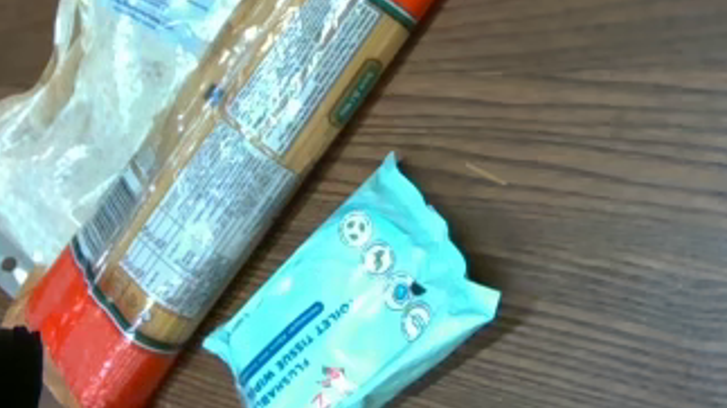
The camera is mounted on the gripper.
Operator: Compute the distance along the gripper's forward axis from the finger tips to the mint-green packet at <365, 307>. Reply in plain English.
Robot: Close to 146 mm.
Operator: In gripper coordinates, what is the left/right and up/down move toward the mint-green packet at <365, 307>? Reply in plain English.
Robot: Move 9 mm to the left and 113 mm down.
